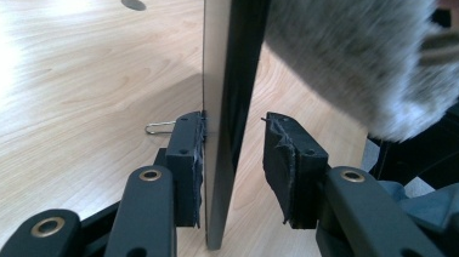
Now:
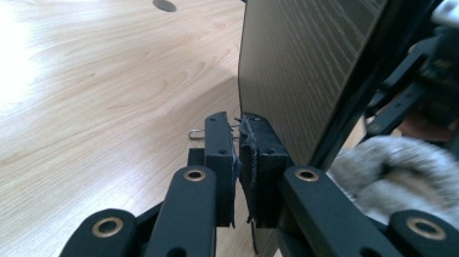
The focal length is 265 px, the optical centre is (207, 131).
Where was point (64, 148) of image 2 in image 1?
[10, 142]
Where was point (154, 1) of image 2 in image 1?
[123, 0]
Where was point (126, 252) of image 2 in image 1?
on the gripper
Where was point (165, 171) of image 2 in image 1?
[117, 165]
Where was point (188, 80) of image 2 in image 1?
[151, 76]
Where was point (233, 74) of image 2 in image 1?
[198, 71]
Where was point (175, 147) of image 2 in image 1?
[130, 141]
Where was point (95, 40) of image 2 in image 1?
[55, 36]
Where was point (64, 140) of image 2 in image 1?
[11, 133]
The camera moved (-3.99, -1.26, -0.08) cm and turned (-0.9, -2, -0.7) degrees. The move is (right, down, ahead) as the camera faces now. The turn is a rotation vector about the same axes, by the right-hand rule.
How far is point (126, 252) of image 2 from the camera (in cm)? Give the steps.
Match in image 1: it moves with the camera, so can't triangulate
Depth ≈ 5.4 cm
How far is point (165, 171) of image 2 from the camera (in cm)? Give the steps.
Match in image 1: (117, 165)
Lens distortion: small
Corrected for the turn = (117, 165) rotated by (0.9, 2, 0.7) degrees = (127, 159)
Shift in x = 127 − 165 = -38 px
Pixels from centre = 127 − 207 = -80 px
Depth = (focal length × move right − pixels from centre × move ahead) / shift = (265 × (-3.99) − (-80) × (-0.08)) / (-38) = (-1057.35 − 6.4) / (-38) = -1063.75 / (-38) = 28.0 cm
